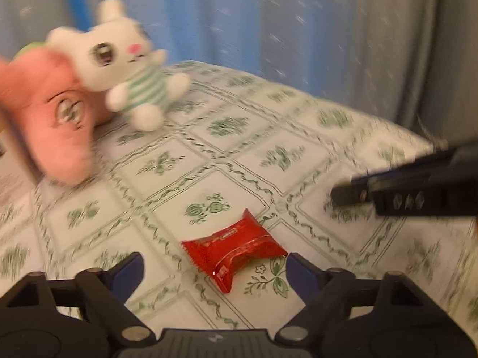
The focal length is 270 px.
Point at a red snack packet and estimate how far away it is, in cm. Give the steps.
Position in the image: (221, 253)
Edge pixels: (201, 269), (264, 229)
Size in the image = √((264 - 201)² + (269 - 229)²) = 75 px
Physical size ≈ 5.4 cm
Distance = focal length × physical size / size in the image = 270 × 5.4 / 75 = 19.4 cm
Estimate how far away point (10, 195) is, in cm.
28.3
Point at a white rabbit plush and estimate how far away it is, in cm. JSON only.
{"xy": [114, 59], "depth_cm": 27.4}
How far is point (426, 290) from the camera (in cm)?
15.3
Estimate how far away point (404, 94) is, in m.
0.902
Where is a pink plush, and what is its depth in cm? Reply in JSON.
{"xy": [56, 115], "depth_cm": 28.1}
